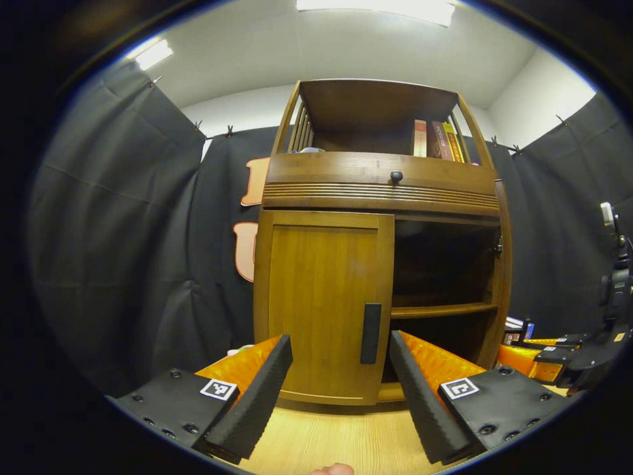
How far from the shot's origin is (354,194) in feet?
1.326

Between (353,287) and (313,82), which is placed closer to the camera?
(353,287)

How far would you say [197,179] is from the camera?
972mm

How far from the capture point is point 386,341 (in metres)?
0.359

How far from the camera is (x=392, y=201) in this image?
1.283ft

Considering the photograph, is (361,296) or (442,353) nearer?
(442,353)

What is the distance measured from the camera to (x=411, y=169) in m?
0.399

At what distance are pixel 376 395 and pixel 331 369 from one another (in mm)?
134

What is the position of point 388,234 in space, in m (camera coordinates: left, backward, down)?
(-0.136, -0.386, -0.007)

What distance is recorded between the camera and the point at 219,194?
999 mm

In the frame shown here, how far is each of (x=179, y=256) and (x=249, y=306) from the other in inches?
16.78

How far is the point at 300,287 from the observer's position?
39.3 cm

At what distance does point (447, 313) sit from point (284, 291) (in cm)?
33.6

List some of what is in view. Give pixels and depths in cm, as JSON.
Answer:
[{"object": "cabinet", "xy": [380, 188], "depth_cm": 40.0}]

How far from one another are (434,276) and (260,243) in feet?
2.087

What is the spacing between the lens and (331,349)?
1.208 feet

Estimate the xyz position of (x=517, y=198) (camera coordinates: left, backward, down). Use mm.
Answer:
(-1044, -713, -247)

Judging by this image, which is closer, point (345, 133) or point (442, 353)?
point (442, 353)
